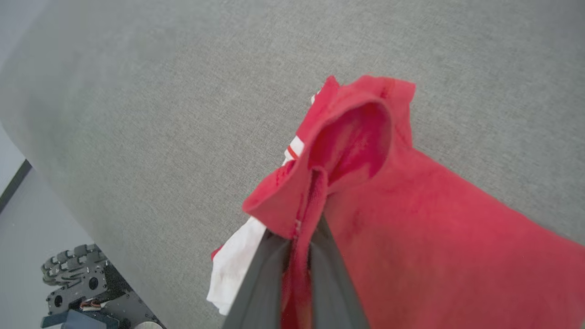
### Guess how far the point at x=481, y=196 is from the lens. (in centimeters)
~15 centimeters

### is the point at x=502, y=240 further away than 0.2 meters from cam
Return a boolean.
false

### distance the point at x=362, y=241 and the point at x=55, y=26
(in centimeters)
~55 centimeters

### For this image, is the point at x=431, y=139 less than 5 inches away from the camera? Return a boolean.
false

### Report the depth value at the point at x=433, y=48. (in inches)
~7 inches

